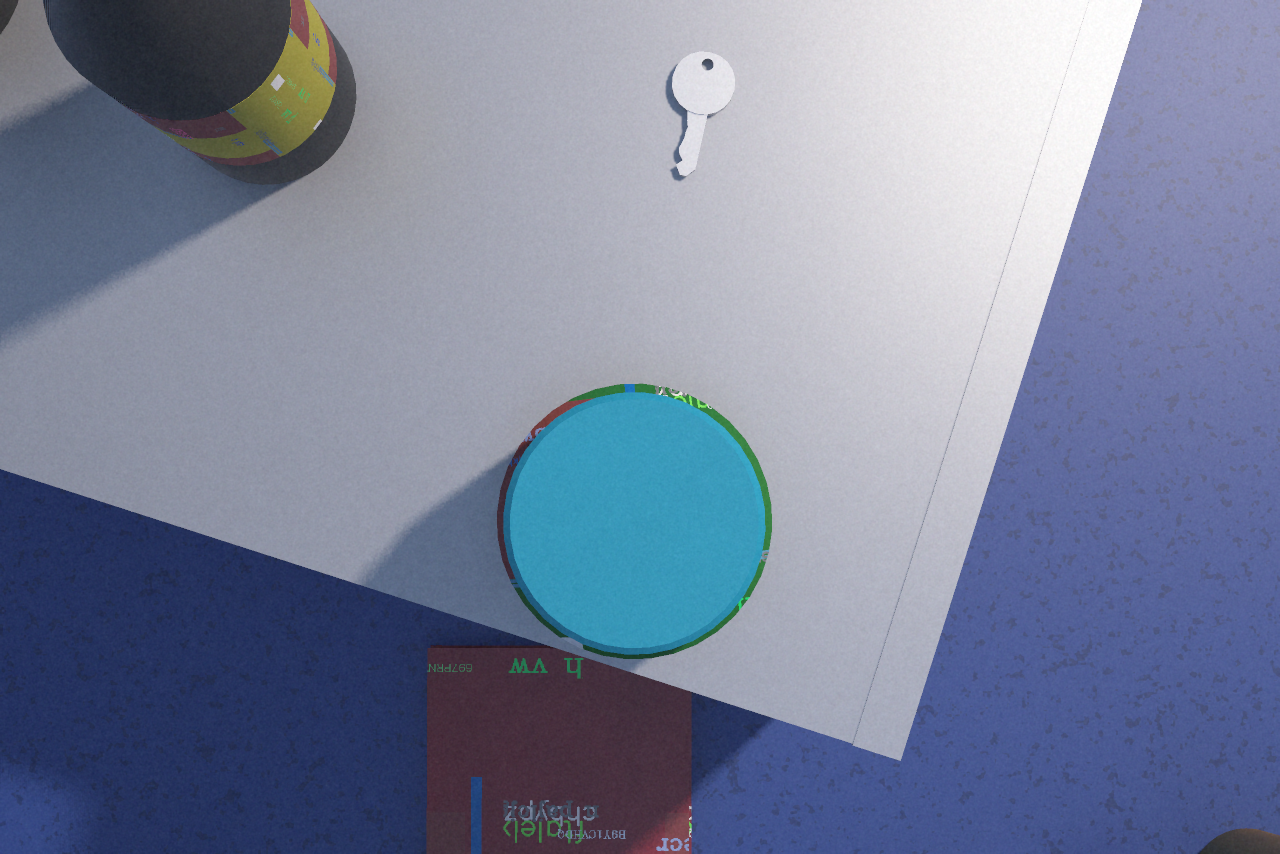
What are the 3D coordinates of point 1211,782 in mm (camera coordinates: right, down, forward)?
(268, 167, 864)

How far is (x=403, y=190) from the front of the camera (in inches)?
24.14

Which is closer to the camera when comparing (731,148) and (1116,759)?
(731,148)

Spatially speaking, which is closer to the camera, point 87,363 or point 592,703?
point 87,363

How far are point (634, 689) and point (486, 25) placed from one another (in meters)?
0.352

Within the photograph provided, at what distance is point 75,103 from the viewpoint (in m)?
0.614

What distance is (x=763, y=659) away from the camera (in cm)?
61.0

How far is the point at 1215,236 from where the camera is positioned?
869 millimetres

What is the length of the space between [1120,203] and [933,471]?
0.313 m

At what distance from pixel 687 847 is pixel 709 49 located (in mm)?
398

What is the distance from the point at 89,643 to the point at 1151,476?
50.6 centimetres

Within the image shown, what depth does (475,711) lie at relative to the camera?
0.852m

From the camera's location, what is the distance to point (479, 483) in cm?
61.1

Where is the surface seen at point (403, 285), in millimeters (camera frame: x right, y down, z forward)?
(-79, -47, 613)

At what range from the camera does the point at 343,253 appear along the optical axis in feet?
2.010

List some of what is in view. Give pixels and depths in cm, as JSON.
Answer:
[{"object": "key", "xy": [700, 100], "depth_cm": 61.0}]

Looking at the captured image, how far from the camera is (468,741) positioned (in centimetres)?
85.1
